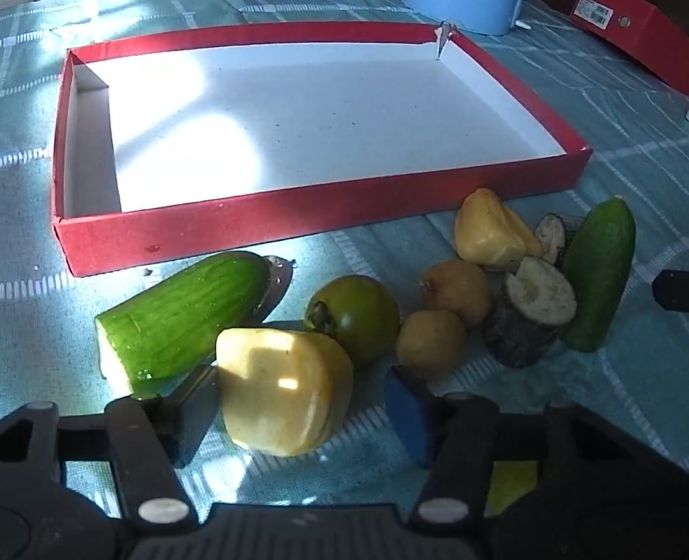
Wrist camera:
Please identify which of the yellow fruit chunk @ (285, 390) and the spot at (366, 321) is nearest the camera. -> The yellow fruit chunk @ (285, 390)
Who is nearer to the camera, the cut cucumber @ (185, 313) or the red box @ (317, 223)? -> The cut cucumber
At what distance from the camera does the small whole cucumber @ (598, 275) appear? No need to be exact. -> 19 centimetres
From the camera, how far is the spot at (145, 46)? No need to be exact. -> 29 centimetres
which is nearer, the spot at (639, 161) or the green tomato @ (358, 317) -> The green tomato @ (358, 317)
